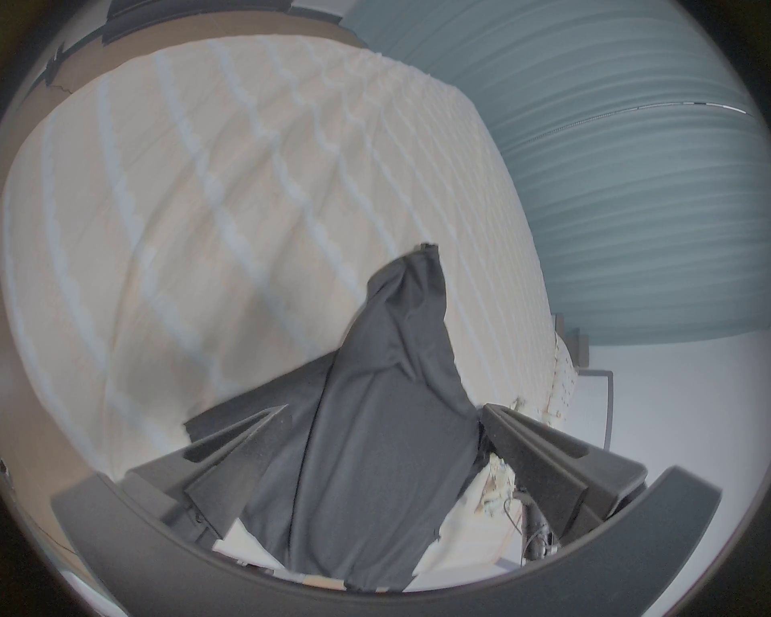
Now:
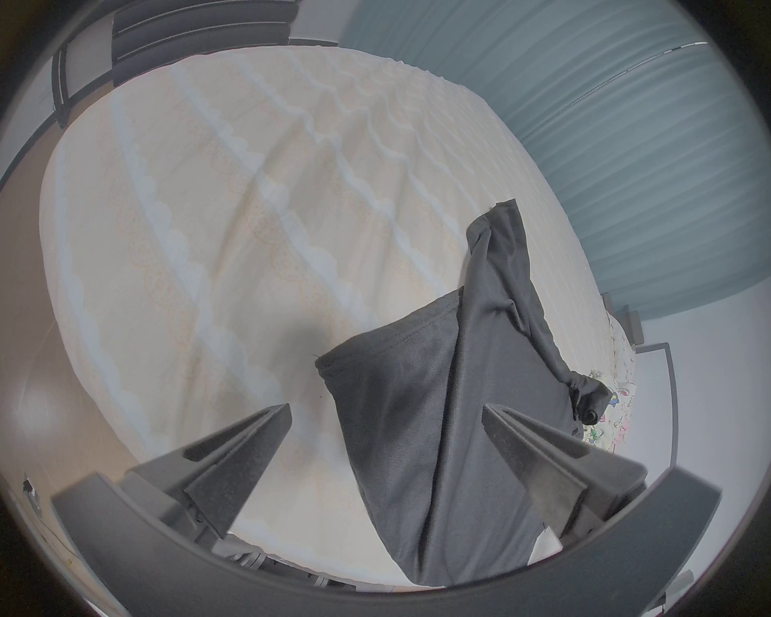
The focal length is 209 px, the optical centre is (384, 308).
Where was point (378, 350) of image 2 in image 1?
[234, 414]
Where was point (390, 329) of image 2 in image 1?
[246, 397]
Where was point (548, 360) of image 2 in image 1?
[448, 402]
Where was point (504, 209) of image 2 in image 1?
[422, 257]
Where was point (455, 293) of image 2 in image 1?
[329, 356]
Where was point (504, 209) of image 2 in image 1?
[421, 257]
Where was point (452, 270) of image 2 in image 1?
[334, 330]
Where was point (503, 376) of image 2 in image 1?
[378, 425]
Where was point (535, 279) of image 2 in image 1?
[454, 320]
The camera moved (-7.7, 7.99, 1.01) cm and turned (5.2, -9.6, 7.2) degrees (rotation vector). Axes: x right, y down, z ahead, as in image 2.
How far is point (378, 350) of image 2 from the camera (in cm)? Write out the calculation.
In image 1: (234, 414)
Lens distortion: too large to triangulate
Depth by eye ≈ 12.6 cm
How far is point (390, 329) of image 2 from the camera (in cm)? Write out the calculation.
In image 1: (246, 397)
Lens distortion: too large to triangulate
Depth by eye ≈ 13.5 cm
